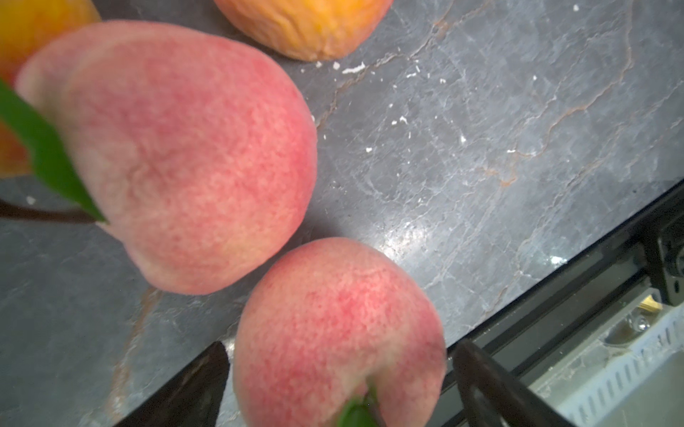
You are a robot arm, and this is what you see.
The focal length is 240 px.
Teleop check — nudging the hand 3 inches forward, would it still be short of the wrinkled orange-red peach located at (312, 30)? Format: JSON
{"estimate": false}
